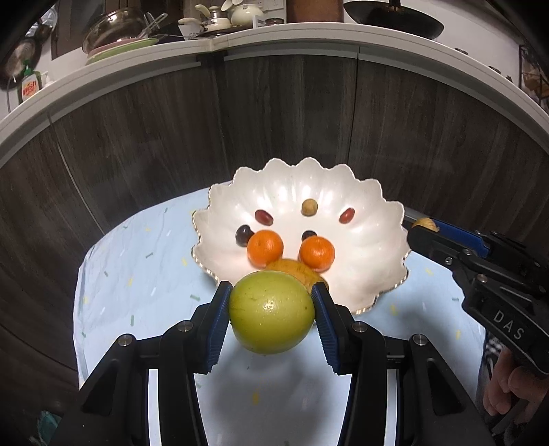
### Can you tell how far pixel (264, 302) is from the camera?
9.4cm.

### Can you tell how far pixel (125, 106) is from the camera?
30.4cm.

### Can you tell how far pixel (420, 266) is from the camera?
26.0cm.

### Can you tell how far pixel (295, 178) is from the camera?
36.3cm.

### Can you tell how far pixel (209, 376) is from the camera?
18.3cm.

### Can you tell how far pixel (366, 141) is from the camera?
39.7cm.

